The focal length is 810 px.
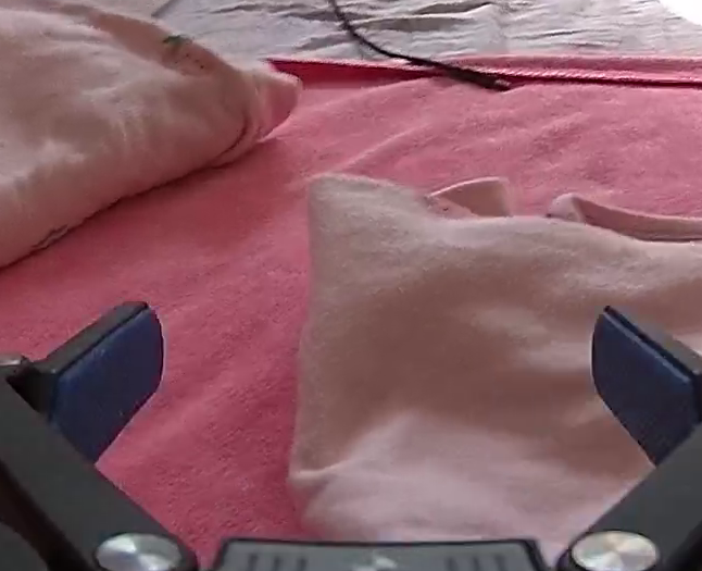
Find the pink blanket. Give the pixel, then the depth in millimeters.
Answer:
(486, 148), 346 millimeters

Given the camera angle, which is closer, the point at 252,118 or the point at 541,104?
the point at 252,118

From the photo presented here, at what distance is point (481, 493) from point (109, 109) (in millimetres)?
220

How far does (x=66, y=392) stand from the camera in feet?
0.36

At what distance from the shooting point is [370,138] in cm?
35.6

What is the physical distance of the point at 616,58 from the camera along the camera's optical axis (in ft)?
1.36

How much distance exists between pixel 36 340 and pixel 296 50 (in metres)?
0.28

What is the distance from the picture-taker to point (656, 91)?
0.39 m

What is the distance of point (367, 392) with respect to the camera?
0.20 metres

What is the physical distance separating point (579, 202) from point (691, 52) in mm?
237

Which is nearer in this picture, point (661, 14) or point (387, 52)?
point (387, 52)

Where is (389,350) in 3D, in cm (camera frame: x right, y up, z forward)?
(0.9, -1.6, 20.3)

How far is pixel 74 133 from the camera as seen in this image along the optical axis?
30.3 centimetres

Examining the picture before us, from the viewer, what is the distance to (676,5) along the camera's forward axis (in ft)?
1.68

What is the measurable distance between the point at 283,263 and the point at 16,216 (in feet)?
0.33

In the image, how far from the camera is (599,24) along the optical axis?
48.9 cm

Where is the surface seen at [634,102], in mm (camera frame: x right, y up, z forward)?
(142, 88, 381)

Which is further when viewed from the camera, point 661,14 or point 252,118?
point 661,14
